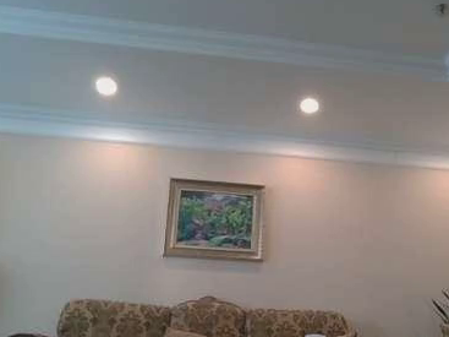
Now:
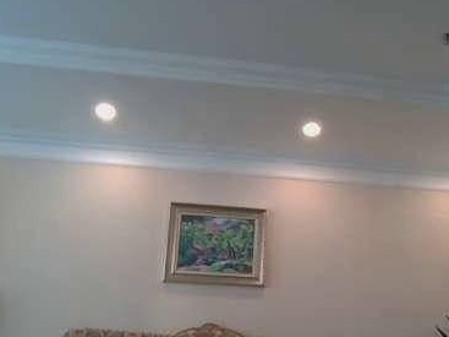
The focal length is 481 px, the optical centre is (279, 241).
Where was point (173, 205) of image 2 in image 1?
[172, 181]
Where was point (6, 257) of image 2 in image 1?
[8, 231]
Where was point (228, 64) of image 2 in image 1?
[227, 37]
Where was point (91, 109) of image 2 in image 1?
[91, 84]
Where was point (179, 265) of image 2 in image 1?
[178, 239]
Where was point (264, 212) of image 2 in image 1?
[263, 189]
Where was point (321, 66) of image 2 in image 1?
[318, 39]
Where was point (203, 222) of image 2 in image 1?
[202, 198]
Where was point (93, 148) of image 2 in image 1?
[94, 125]
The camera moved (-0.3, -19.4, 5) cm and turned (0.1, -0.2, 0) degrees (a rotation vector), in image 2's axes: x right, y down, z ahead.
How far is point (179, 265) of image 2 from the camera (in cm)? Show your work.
In image 1: (178, 239)
Lens distortion: small
Corrected for the turn = (178, 239) rotated by (-0.1, 0.2, 0) degrees = (180, 240)
Shift in y = 240 - 265 = -25 px
Pixels from centre = 240 - 241 = -1 px
Depth = (focal length * move down - pixels from centre * move ahead) / shift = (481 * (-19.4) - (-1) * 5) / (-25) = (-9331.4 - (-5)) / (-25) = -9326.4 / (-25) = 373.1 cm
